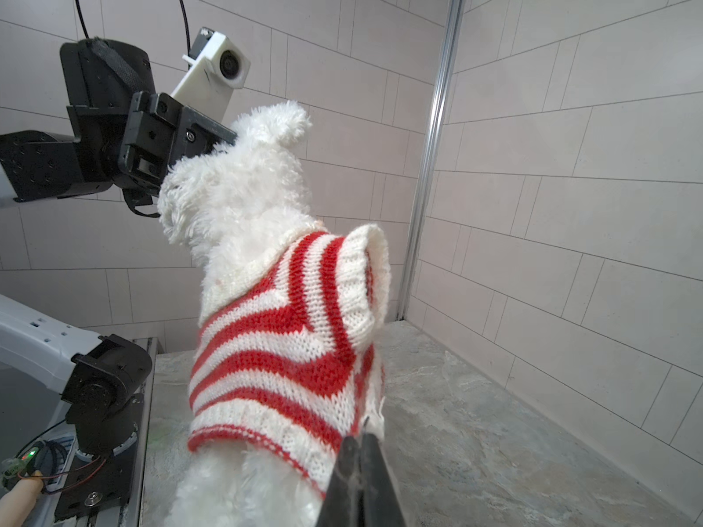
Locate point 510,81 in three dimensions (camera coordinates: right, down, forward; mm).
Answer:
(371, -396, 720)

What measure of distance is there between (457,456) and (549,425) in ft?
0.811

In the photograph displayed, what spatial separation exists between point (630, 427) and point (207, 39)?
32.30 inches

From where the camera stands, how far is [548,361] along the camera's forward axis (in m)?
0.637

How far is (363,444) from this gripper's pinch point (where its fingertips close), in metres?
0.010

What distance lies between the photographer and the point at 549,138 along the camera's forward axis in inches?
25.28

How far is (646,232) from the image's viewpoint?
1.663ft

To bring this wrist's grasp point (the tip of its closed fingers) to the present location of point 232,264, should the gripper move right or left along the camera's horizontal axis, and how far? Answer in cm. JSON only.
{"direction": "left", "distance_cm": 6.5}

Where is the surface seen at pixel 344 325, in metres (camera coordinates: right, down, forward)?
(-0.003, 0.024, 0.119)

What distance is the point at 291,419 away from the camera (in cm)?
10.8

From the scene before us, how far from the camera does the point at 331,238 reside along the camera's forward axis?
0.487 feet

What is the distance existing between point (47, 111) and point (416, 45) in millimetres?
837

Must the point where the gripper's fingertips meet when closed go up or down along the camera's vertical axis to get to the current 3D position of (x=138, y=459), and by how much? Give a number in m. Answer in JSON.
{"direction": "down", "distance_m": 0.206}

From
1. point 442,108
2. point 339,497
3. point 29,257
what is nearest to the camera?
point 339,497

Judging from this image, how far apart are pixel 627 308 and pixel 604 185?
21.4cm

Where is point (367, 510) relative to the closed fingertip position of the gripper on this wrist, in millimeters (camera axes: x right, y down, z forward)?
(4, -6, -29)

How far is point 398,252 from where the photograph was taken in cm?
99.2

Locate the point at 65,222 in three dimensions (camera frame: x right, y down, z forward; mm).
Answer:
(-556, -75, 585)

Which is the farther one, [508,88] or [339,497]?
[508,88]

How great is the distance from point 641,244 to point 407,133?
23.87 inches

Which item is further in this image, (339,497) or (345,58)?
(345,58)

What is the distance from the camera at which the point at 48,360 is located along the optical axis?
0.346m

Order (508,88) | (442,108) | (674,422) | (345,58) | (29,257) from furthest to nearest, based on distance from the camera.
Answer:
(442,108), (345,58), (508,88), (29,257), (674,422)

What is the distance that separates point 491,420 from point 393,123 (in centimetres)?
74.7

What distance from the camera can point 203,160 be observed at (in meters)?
0.223

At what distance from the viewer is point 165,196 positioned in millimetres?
216

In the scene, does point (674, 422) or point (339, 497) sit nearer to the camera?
point (339, 497)
